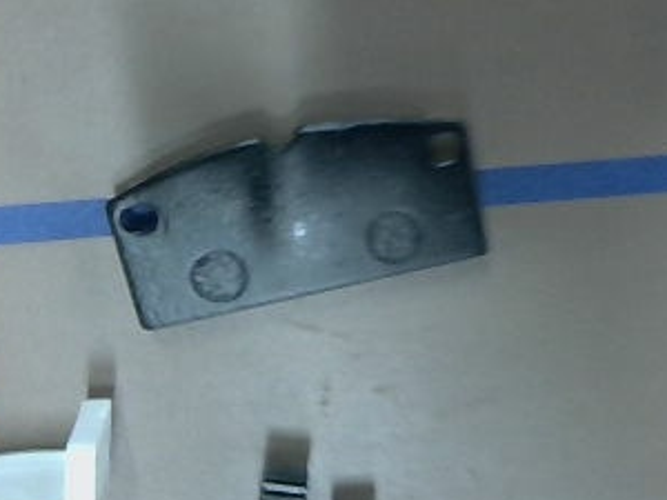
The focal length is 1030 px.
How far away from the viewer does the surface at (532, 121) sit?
283 mm

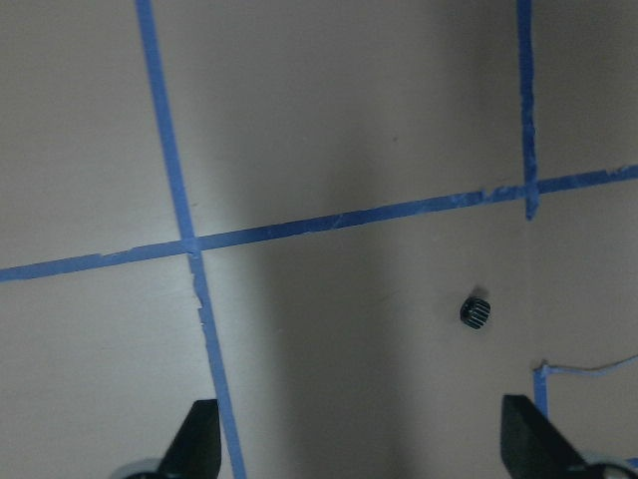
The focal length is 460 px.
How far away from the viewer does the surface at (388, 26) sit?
301 mm

